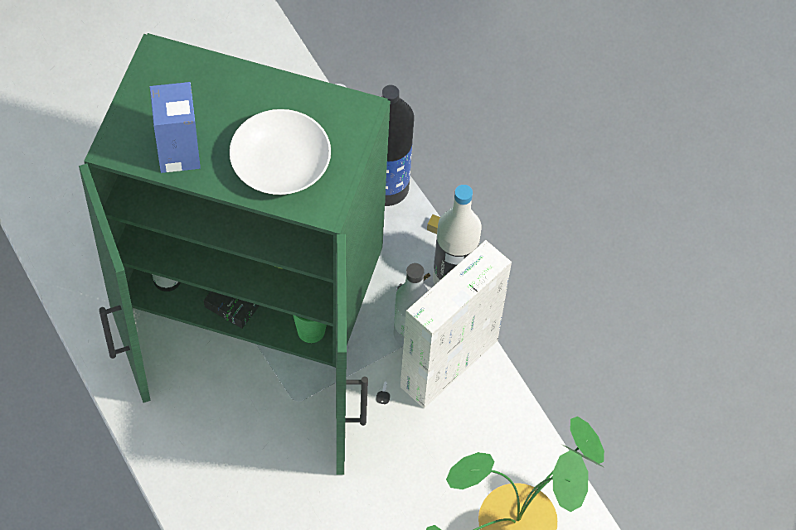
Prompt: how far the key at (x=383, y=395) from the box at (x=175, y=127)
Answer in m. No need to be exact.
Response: 0.7

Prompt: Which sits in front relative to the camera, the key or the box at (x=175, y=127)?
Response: box

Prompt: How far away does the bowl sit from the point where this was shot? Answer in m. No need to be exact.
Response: 2.9

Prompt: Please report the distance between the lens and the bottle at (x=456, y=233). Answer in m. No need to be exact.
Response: 3.2

